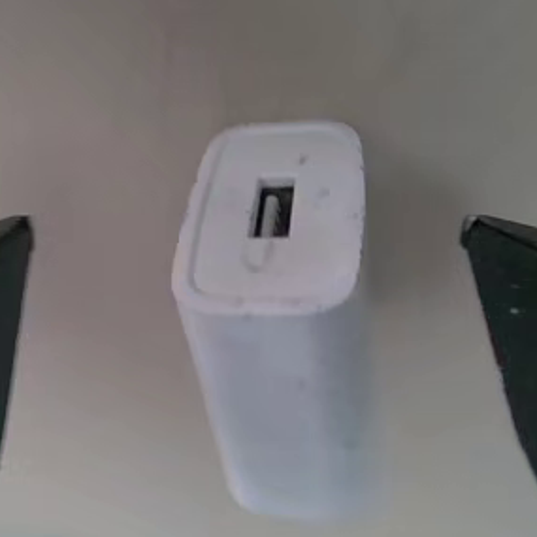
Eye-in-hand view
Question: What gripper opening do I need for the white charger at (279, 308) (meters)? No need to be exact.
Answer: 0.02

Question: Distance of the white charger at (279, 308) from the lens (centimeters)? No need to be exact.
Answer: 9

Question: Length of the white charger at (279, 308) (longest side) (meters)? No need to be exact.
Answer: 0.06

